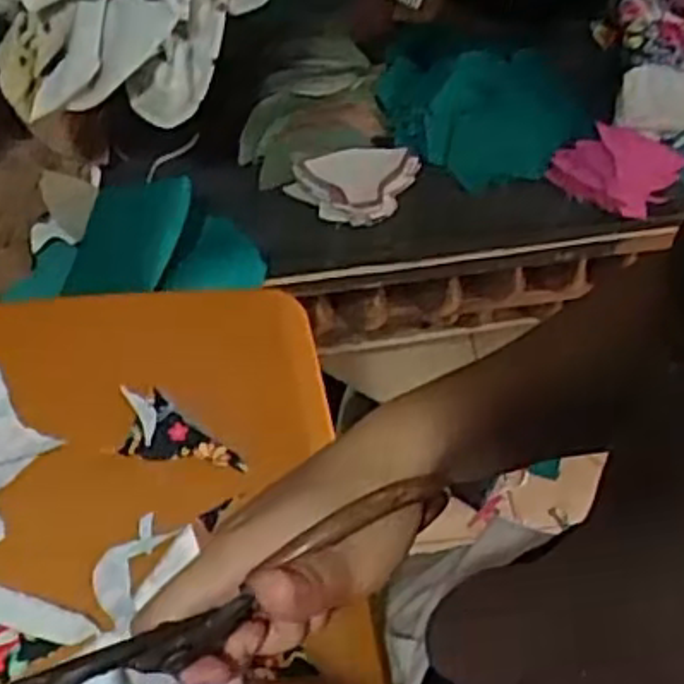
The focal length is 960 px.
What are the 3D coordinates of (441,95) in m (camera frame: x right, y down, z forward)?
(0.088, -0.220, 0.855)

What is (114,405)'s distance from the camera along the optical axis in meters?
0.625

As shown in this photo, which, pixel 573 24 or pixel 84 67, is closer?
pixel 84 67

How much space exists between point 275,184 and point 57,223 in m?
0.187

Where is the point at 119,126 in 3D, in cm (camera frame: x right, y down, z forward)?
(-18.9, -18.4, 80.8)

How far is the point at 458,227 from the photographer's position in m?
0.824

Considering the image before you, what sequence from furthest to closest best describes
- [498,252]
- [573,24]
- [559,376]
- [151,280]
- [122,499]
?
1. [573,24]
2. [498,252]
3. [151,280]
4. [122,499]
5. [559,376]

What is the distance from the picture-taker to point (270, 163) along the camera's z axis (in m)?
0.821

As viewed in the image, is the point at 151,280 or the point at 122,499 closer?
the point at 122,499

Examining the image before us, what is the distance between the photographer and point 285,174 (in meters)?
0.824

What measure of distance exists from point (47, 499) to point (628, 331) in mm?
375

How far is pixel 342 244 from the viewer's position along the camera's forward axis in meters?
0.811

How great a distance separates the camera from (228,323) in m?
0.667

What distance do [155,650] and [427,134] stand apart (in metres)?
0.624

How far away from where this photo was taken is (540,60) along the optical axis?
906mm

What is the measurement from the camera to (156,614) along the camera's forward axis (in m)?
0.327

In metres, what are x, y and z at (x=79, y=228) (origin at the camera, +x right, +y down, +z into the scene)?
(-0.220, -0.095, 0.797)

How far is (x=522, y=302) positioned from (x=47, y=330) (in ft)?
1.934

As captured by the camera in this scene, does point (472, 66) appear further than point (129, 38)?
Yes

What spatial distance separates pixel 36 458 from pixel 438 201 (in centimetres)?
40.7

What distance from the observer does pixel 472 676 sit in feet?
1.217

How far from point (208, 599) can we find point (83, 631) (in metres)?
0.264

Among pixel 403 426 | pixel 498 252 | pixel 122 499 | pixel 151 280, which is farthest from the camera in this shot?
pixel 498 252
